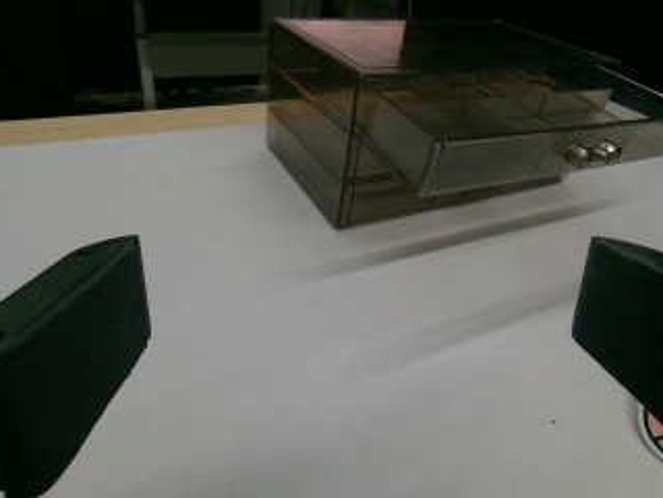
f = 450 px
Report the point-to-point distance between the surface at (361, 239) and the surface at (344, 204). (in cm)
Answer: Approximately 2.6 centimeters
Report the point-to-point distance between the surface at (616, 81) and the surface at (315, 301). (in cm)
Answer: Approximately 28.4 centimeters
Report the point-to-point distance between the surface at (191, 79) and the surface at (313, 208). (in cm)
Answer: Approximately 133.6 centimeters
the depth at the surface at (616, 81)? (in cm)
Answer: Approximately 33.5 centimeters
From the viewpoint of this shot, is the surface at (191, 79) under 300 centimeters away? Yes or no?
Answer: Yes
